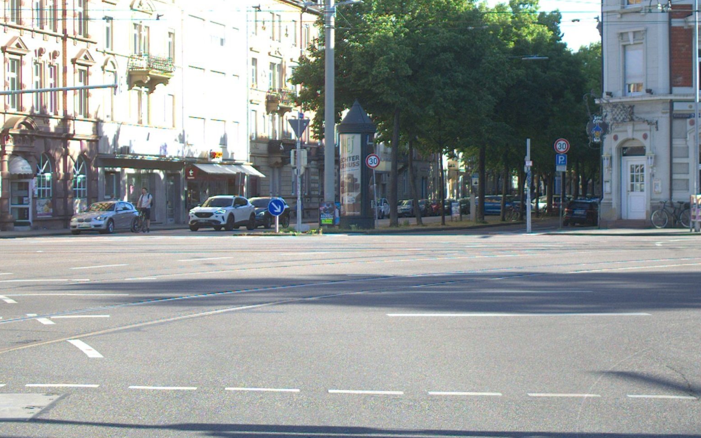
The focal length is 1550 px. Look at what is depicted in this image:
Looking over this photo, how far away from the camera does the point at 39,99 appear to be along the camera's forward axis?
69548 mm

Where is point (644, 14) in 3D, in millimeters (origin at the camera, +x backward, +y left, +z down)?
(-58822, -11106, -7692)

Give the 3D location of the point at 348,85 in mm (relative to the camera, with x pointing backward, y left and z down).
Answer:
(-61680, 80, -5274)

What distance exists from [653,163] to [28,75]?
1107 inches

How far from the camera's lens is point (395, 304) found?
18.4m

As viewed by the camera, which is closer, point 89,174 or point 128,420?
point 128,420

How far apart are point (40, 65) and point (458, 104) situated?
18.8 metres

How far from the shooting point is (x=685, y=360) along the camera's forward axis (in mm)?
13149

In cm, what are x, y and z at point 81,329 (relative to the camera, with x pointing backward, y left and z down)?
(-1494, 259, 106)

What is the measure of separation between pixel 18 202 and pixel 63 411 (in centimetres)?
5934

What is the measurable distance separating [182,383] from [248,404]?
3.52 feet

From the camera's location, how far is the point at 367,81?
68.4 metres

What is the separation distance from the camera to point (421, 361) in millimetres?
12924

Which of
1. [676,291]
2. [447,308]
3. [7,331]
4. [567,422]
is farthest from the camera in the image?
[676,291]

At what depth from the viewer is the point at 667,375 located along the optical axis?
12.2 m

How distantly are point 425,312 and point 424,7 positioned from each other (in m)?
54.5

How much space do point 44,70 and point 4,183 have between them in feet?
20.2

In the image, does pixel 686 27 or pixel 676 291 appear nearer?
pixel 676 291

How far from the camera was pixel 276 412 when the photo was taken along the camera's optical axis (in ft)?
32.6

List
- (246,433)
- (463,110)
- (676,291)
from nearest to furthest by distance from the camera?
(246,433) < (676,291) < (463,110)

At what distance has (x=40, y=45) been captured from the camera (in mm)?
69261

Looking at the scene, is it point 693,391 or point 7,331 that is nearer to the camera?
point 693,391

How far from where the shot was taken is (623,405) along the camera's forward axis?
34.7ft
